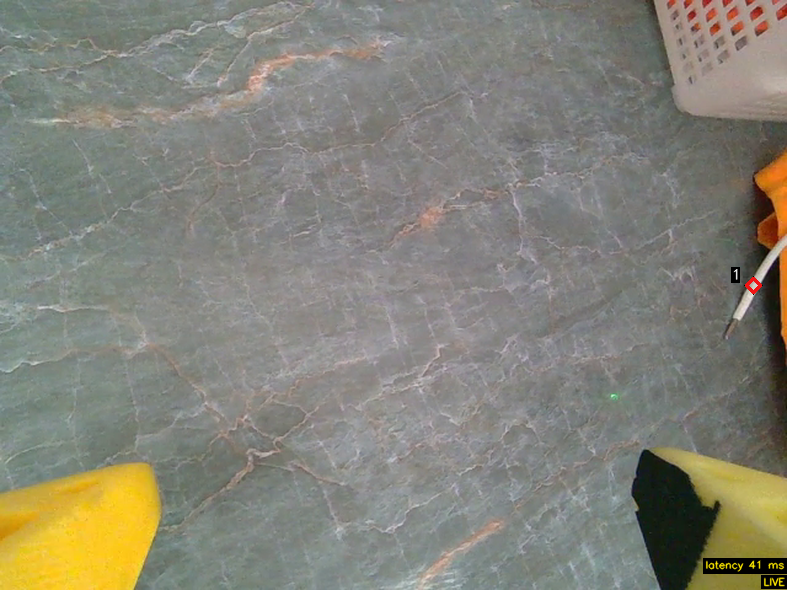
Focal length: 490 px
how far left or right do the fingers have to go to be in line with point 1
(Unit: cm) 27.0 right
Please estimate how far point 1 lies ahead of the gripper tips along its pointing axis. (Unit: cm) 26.3
